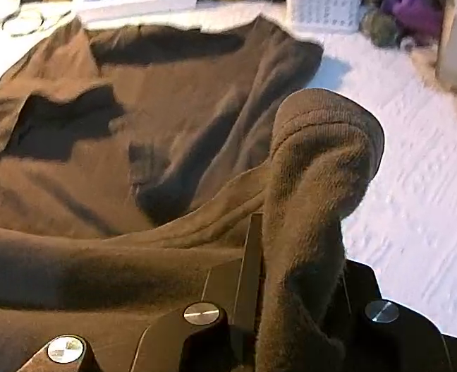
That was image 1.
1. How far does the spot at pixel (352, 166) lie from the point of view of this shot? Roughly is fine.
9 cm or so.
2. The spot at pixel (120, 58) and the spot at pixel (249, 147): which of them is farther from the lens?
Probably the spot at pixel (120, 58).
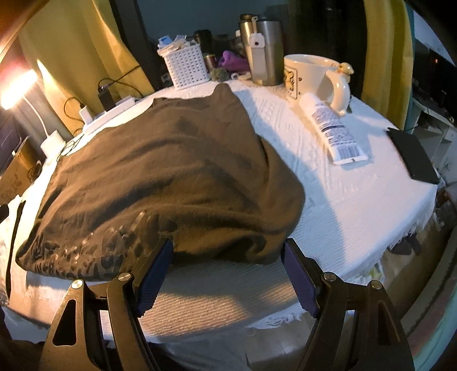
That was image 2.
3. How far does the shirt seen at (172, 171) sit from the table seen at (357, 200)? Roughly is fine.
Around 19 cm, point to point.
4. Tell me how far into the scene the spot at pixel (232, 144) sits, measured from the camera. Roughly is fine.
It's about 20 cm away.
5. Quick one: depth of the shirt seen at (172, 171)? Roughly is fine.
Around 18 cm.
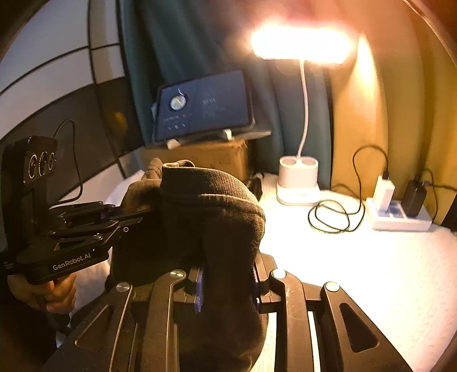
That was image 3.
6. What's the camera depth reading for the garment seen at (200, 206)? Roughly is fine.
Approximately 10 cm.
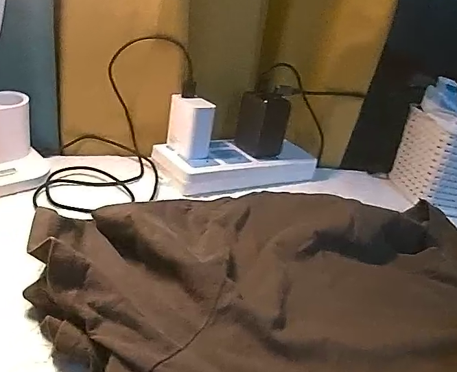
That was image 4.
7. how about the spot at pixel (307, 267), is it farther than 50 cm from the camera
no
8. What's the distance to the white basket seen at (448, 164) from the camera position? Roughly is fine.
Its depth is about 48 cm.
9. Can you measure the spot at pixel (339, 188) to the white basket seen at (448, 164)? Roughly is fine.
Approximately 15 cm.
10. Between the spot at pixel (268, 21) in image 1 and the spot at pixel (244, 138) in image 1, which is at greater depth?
The spot at pixel (268, 21) in image 1 sits farther back.
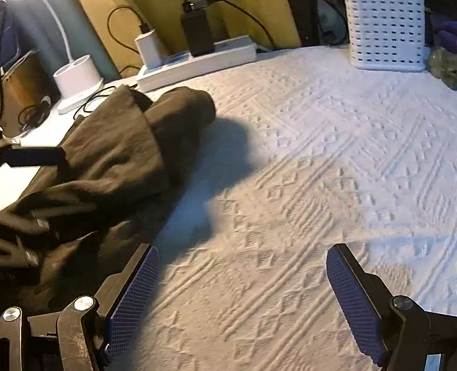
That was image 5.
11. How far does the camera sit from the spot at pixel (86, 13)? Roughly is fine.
Depth: 37 cm.
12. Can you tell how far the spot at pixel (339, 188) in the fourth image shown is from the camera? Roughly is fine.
Maybe 50 cm.
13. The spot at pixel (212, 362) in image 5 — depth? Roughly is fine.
It's roughly 12 cm from the lens.
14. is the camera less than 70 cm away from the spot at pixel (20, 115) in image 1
yes
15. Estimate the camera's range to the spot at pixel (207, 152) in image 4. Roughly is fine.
The depth is 42 cm.
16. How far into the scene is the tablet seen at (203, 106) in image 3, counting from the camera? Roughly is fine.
It's roughly 37 cm from the lens.
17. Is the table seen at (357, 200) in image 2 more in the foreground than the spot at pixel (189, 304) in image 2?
no
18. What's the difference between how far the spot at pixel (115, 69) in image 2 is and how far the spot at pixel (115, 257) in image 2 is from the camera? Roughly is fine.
The gap is 22 cm.
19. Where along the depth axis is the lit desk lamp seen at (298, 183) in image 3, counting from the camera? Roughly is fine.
38 cm from the camera.
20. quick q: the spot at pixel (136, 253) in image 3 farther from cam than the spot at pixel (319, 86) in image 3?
no
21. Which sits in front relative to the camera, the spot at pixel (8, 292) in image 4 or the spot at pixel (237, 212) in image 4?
The spot at pixel (8, 292) in image 4 is closest.
